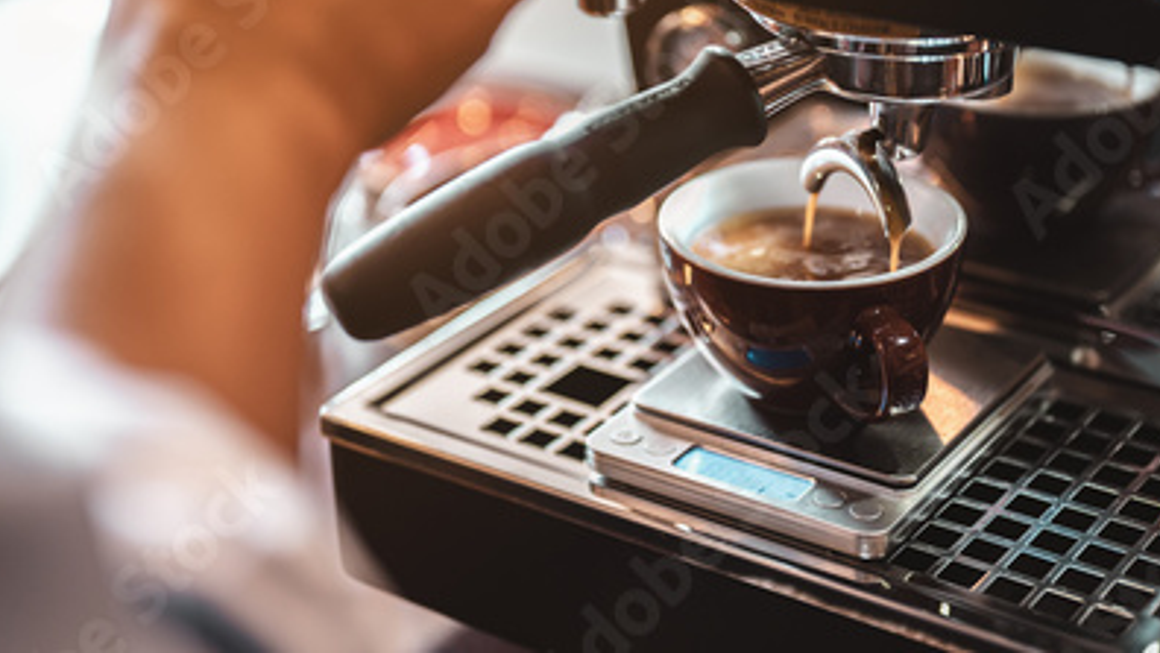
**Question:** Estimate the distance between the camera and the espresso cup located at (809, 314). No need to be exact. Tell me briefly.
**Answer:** Roughly 771 millimeters.

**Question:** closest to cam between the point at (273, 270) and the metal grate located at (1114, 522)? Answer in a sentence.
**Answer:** The point at (273, 270) is in front.

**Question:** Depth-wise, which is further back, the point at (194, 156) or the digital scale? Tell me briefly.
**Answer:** Farther: the digital scale

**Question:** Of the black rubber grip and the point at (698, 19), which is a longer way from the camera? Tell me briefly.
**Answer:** Probably the point at (698, 19).

